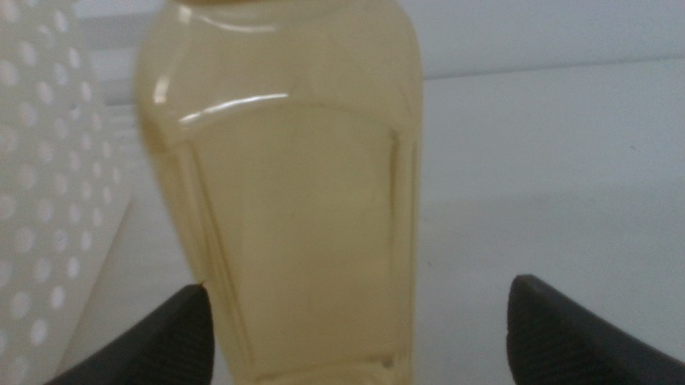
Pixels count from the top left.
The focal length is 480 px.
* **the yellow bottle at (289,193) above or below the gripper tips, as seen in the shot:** above
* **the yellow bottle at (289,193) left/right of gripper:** left
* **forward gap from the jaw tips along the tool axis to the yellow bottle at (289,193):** 6 in
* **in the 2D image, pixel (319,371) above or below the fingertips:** below
